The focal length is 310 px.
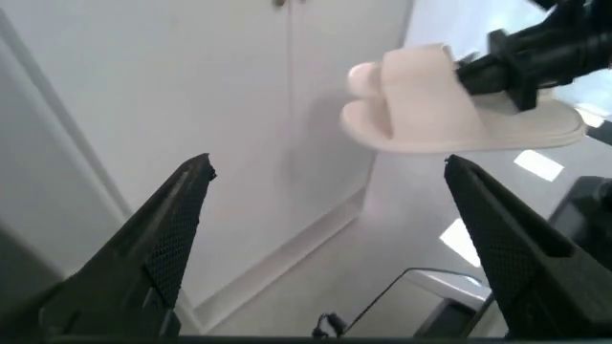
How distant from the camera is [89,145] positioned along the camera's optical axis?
0.38 meters

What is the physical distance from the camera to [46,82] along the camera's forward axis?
12.53 inches

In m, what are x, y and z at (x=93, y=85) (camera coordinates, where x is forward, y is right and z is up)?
(0.346, -0.236, 0.102)

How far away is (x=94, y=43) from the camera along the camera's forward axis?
327mm

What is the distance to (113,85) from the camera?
0.36 m

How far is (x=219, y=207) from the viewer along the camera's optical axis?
0.58 metres

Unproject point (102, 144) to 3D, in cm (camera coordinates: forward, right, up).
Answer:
(39.2, -25.5, 4.1)

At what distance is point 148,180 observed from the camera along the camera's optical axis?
0.46m

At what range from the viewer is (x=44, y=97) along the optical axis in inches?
12.81

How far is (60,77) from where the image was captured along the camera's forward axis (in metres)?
0.32

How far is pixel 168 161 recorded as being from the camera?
1.532ft
